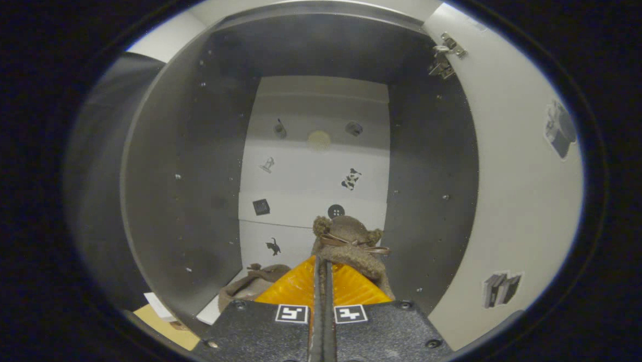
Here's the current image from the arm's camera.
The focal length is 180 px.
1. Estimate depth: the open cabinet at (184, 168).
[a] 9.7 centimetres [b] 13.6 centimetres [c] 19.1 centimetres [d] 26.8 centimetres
c
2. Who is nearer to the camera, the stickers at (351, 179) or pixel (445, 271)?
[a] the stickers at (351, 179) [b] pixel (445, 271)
b
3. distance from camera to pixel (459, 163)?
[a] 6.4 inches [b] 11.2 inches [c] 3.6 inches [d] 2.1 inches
a
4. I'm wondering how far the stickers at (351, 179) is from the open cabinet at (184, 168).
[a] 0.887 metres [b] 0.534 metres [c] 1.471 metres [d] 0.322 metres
d
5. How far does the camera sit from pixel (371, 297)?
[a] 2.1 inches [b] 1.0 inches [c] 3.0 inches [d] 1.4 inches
c
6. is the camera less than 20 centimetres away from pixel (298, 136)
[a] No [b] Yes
a
